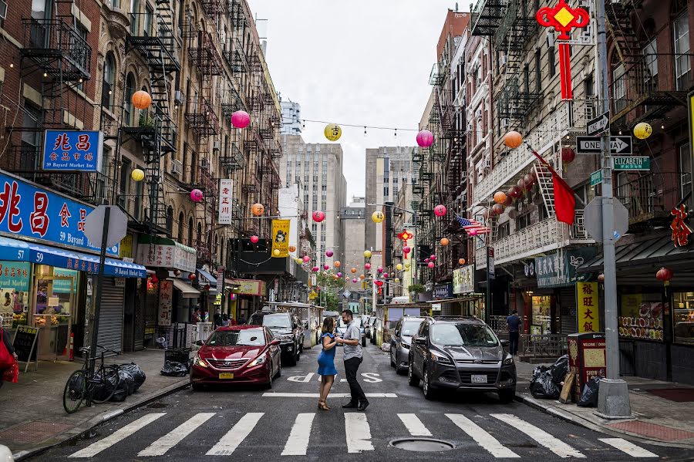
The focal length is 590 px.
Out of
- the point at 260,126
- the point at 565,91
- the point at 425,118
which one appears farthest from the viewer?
the point at 425,118

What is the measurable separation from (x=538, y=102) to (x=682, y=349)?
14064 millimetres

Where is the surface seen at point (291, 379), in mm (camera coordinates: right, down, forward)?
(-1584, 4254, 17031)

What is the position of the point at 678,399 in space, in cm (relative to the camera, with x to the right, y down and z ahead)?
(697, 353, 1244)

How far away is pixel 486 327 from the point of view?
14.0 metres

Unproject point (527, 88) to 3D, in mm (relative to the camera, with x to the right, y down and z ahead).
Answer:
(8376, -6608, 27453)

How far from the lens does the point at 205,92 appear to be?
33312 mm

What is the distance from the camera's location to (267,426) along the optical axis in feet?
32.0

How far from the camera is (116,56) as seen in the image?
21.6m

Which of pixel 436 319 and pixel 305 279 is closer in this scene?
pixel 436 319

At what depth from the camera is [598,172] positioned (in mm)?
11477

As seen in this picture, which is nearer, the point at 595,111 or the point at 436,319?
the point at 436,319

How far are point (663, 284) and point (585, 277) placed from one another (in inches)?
112

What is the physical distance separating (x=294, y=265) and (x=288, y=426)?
4955cm

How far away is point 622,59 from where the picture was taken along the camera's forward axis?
16594mm

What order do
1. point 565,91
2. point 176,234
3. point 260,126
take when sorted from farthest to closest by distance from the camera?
point 260,126
point 176,234
point 565,91

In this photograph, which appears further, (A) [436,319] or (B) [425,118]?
(B) [425,118]

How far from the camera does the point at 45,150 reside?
15.6 m

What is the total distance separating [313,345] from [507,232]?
40.9 ft

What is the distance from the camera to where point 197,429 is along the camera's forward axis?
9477 millimetres

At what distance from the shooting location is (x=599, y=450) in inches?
323

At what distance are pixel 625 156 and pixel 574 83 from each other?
11.4 meters

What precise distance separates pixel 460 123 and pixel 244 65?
16451mm
